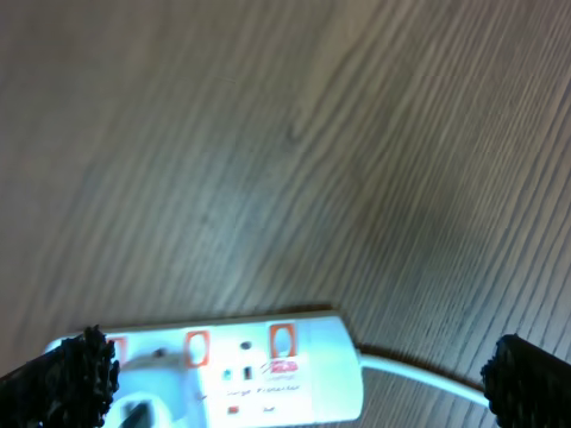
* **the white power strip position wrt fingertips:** left by 3.5 centimeters, then down by 11.8 centimeters, then forward by 10.4 centimeters
